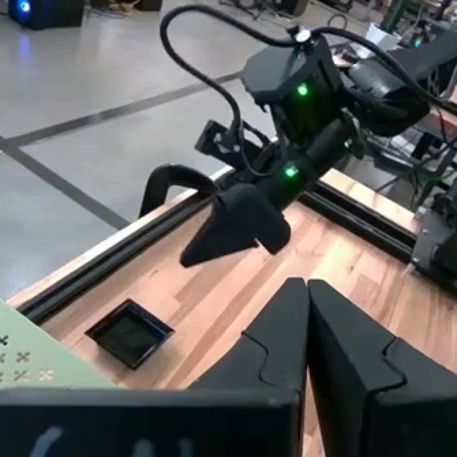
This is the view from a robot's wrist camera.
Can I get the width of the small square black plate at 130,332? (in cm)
5.8 centimetres
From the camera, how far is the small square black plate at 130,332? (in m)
0.439 metres
